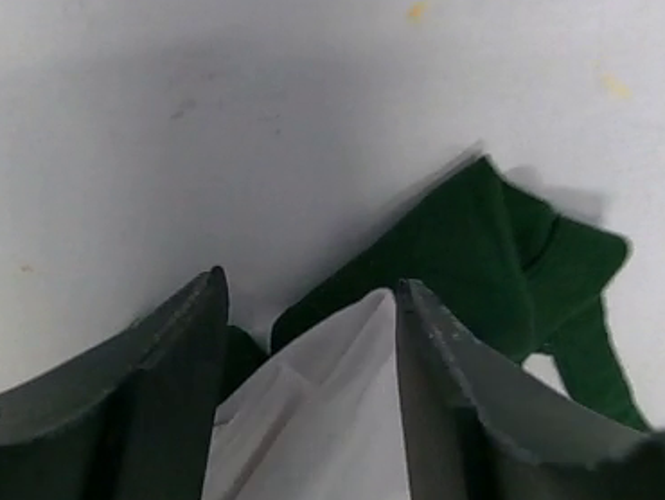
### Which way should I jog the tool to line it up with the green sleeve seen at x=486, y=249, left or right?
Right

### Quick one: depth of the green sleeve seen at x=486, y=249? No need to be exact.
18 cm

